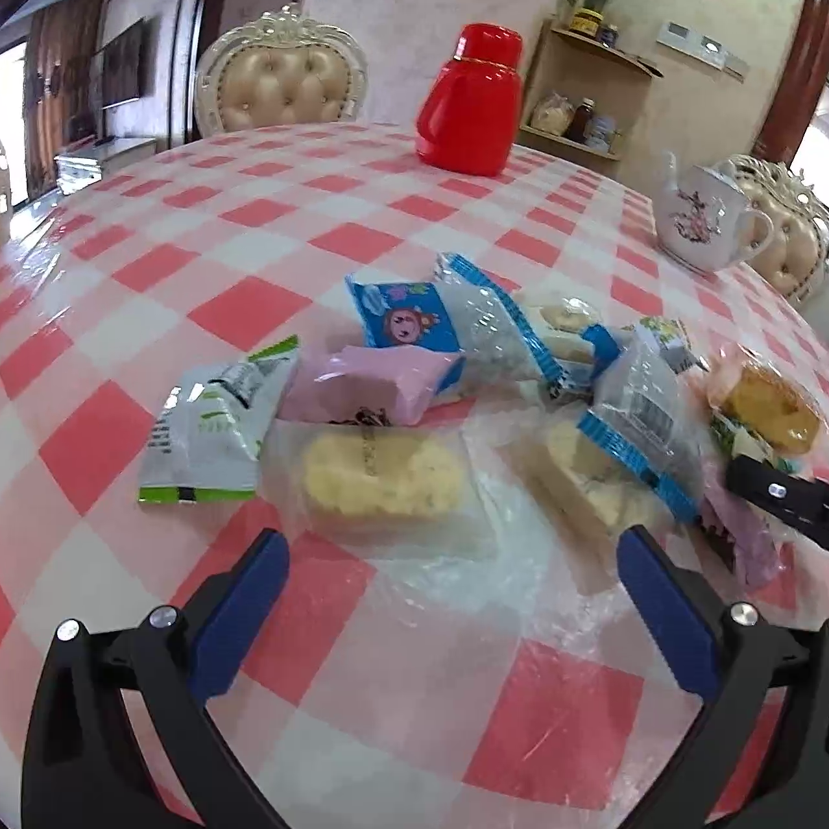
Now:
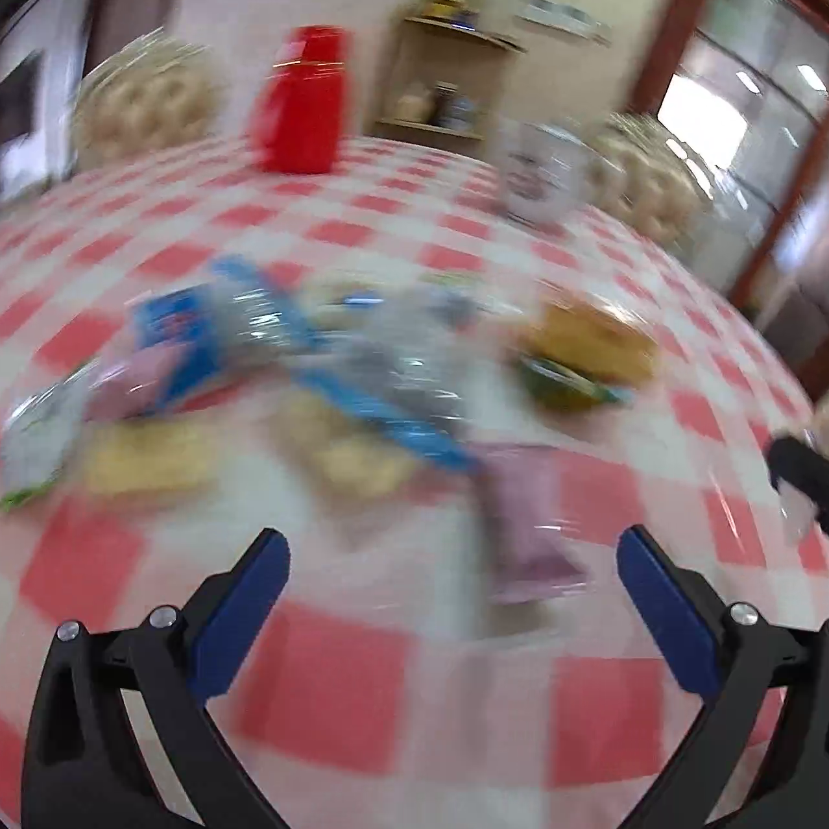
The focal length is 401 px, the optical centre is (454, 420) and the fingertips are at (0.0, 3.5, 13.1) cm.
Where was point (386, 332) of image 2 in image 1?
[646, 378]
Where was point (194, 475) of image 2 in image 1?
[454, 505]
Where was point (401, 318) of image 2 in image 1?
[651, 365]
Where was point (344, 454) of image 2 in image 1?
[608, 501]
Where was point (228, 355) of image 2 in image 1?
[473, 369]
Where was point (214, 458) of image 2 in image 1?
[468, 486]
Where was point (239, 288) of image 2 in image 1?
[473, 295]
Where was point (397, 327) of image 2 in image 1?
[653, 375]
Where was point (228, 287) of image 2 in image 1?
[460, 290]
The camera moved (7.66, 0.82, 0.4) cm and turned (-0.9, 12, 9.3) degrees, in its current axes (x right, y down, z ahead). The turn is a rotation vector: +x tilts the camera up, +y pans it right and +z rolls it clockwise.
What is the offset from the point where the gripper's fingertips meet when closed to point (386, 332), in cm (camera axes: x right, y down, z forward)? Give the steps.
In image 1: (646, 378)
Lens distortion: too large to triangulate
Depth by eye: about 16.5 cm
Right of the camera = (x - centre x) * depth / focal length = (386 - 454) * 16.5 / 401 = -2.8 cm
Down from the camera = (y - centre y) * depth / focal length = (332 - 420) * 16.5 / 401 = -3.6 cm
From the fingertips = (right, down, depth) - fingertips = (-2.8, -3.6, 16.5) - (0.0, 3.5, 13.1) = (-2.8, -7.1, 3.4) cm
Between the fingers? no
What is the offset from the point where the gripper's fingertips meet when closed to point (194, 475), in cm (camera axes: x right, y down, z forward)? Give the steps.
In image 1: (454, 505)
Lens distortion: too large to triangulate
Depth by eye: about 13.1 cm
Right of the camera: about -10.1 cm
Down from the camera: about 2.2 cm
From the fingertips = (right, down, depth) - fingertips = (-10.1, 2.2, 13.1) - (0.0, 3.5, 13.1) = (-10.1, -1.3, 0.0) cm
Between the fingers? no
